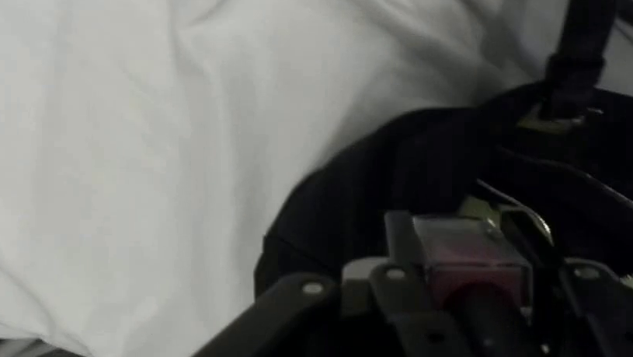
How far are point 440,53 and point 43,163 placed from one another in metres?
0.26

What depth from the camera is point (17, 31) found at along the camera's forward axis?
0.34m

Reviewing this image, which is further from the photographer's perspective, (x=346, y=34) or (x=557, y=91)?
(x=346, y=34)

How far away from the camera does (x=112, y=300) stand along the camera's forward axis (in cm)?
40.0

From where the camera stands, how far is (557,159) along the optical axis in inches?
9.70

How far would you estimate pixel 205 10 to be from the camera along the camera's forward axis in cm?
32.0

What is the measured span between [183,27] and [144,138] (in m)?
0.07

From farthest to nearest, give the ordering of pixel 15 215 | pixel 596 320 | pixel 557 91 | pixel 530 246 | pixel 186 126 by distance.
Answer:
pixel 15 215
pixel 186 126
pixel 557 91
pixel 530 246
pixel 596 320

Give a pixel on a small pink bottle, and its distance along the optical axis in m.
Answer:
[473, 258], 0.135 m

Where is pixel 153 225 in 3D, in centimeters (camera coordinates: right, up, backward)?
(-10.4, -3.0, -37.4)

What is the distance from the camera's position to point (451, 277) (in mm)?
131

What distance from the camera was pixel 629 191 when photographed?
242 millimetres

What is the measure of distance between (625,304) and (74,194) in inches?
13.47

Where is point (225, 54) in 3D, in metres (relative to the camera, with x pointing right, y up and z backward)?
(-0.051, 0.070, -0.327)

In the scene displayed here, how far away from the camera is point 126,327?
40.6 cm

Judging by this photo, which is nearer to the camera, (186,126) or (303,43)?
(303,43)

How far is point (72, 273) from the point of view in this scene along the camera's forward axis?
0.40 metres

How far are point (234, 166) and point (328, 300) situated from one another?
9.44 inches
